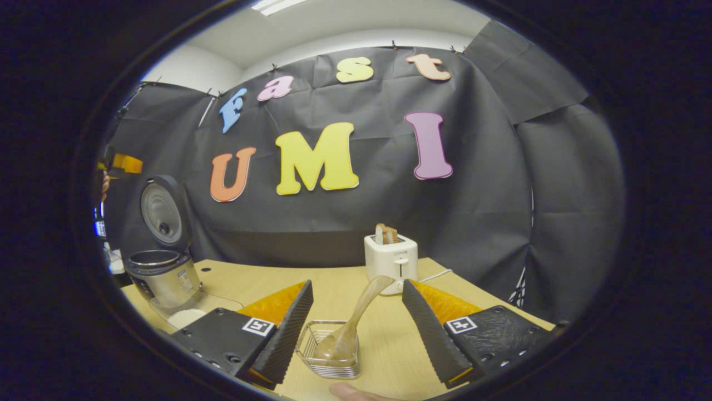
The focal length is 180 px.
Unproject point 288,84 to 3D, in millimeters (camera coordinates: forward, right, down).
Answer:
(721, -367, -848)

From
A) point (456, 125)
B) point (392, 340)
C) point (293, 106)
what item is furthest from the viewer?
point (293, 106)

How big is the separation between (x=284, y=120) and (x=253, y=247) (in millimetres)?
707

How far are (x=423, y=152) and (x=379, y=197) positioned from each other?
25.5cm

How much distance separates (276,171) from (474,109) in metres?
0.928

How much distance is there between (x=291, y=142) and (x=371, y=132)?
0.351 meters

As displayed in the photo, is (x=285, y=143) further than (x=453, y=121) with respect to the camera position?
Yes

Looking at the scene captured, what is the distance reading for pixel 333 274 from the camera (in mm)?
649

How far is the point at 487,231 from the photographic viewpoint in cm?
56.8

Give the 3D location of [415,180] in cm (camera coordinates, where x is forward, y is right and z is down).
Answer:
(62.5, 22.5, -15.0)

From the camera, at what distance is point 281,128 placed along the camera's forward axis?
72.8cm

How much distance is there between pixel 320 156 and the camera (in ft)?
2.257

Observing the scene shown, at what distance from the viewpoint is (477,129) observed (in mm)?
537

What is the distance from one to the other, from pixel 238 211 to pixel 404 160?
77.8cm

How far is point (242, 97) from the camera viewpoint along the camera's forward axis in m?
0.779

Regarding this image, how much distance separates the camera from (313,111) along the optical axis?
697 mm

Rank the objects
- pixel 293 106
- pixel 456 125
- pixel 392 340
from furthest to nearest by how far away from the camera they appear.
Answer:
pixel 293 106, pixel 456 125, pixel 392 340

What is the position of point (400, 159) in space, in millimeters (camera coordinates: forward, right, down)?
(624, 170, -238)

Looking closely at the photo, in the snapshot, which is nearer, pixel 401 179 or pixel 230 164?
pixel 401 179

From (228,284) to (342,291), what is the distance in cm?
44.6

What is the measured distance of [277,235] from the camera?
0.726 metres

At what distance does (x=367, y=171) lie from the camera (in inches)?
25.81

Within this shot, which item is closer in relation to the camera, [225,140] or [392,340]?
[392,340]
